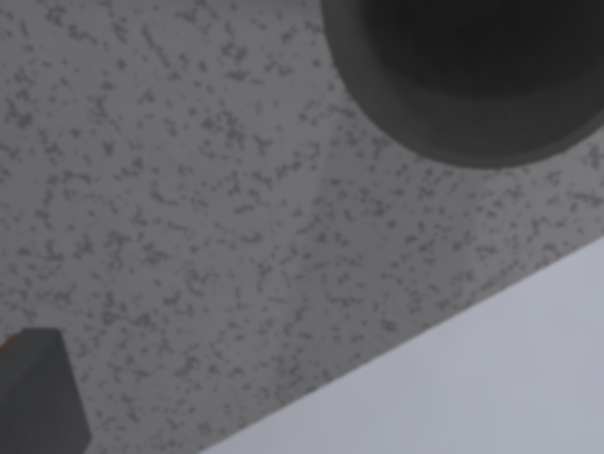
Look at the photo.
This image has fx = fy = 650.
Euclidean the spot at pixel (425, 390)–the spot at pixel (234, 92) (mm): 1361
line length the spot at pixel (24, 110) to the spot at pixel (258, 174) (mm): 86
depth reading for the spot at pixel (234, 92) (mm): 247
